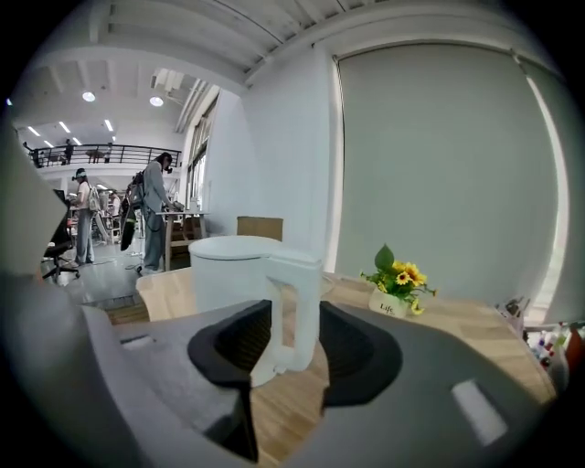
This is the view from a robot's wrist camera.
[request] Point to the handle.
[reply] (302, 301)
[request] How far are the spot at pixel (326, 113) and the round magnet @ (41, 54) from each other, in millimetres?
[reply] no round magnet in view
